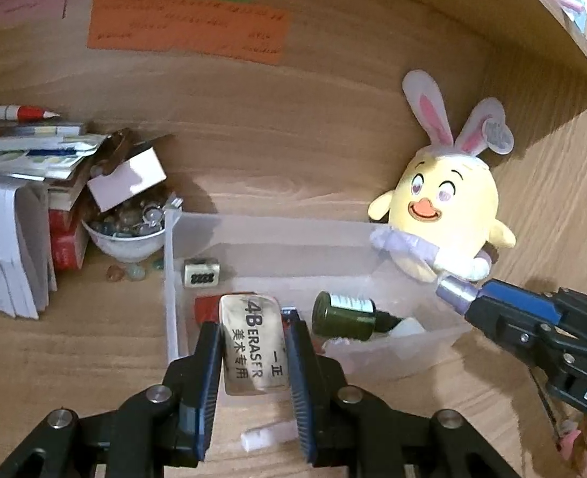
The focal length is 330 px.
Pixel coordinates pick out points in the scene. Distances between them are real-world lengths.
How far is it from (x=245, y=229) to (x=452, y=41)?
387mm

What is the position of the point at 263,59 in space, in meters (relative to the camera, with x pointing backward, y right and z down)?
(-0.322, -0.028, -0.195)

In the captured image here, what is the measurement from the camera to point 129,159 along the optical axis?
0.269 metres

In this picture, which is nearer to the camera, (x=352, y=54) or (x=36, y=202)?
(x=36, y=202)

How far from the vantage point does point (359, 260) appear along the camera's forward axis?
15.55 inches

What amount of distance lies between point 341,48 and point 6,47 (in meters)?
0.376

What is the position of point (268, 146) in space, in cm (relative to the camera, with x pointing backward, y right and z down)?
(-38.6, -2.9, -11.1)

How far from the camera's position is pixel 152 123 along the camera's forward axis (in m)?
0.320

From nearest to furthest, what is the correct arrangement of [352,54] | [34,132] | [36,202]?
[36,202] < [34,132] < [352,54]

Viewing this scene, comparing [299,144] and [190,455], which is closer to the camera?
[190,455]

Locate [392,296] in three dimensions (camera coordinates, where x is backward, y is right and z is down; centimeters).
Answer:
(-37.2, 11.7, 6.6)

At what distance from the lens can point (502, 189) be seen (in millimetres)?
401

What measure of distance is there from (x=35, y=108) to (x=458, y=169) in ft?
1.590

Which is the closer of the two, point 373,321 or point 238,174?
point 373,321

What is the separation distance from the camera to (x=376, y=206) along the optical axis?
474 mm

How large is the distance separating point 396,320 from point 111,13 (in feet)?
1.375

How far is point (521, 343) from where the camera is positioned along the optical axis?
5.48 inches

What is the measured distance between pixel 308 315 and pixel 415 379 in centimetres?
13.0

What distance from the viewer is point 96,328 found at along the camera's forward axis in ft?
0.799

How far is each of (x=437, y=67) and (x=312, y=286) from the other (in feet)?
1.126

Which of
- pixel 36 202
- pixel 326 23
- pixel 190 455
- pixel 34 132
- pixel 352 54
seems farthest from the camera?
pixel 352 54

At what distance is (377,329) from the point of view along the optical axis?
0.994ft

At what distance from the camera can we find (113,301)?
0.273 meters
